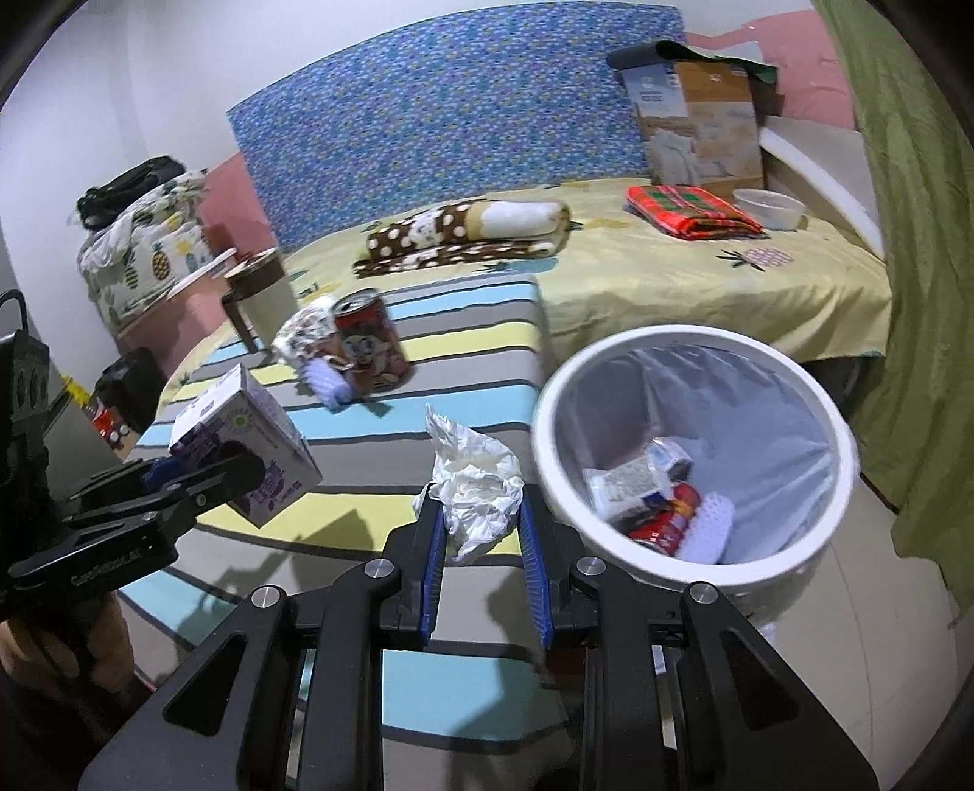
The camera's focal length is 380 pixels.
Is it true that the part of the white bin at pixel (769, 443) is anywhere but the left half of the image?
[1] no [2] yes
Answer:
2
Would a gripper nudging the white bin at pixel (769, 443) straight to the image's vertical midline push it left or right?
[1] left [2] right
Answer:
1
